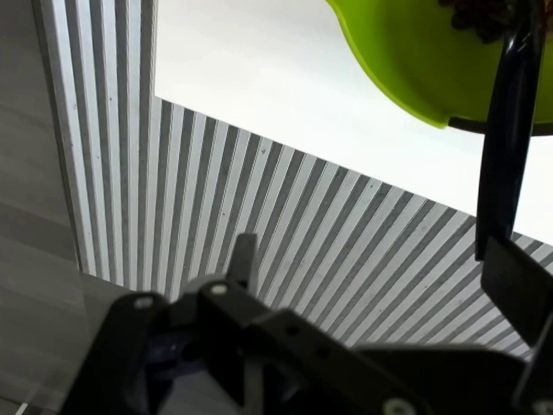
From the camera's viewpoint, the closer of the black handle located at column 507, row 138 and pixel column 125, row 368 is pixel column 125, row 368.
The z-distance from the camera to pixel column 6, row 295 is 260.0 cm.
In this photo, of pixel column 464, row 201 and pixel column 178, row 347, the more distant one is pixel column 464, row 201.
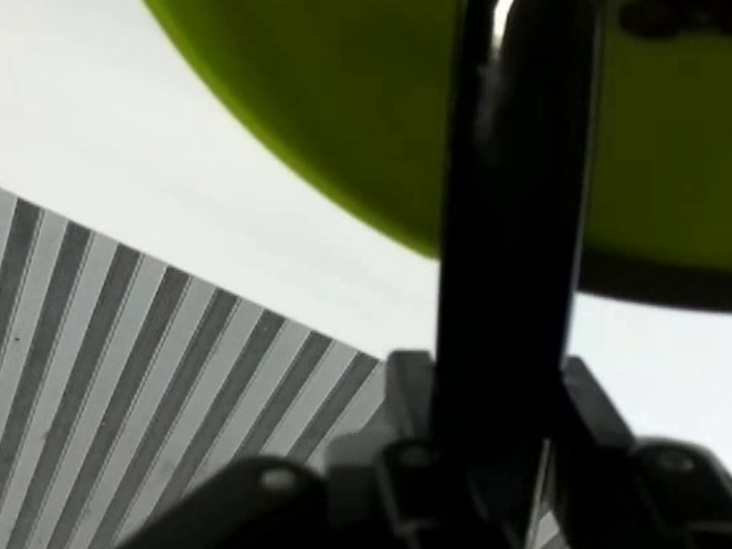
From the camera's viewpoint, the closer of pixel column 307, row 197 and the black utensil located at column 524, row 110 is the black utensil located at column 524, row 110.
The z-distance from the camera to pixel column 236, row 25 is 16.2 cm.
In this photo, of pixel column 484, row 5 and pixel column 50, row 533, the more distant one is pixel column 50, row 533.
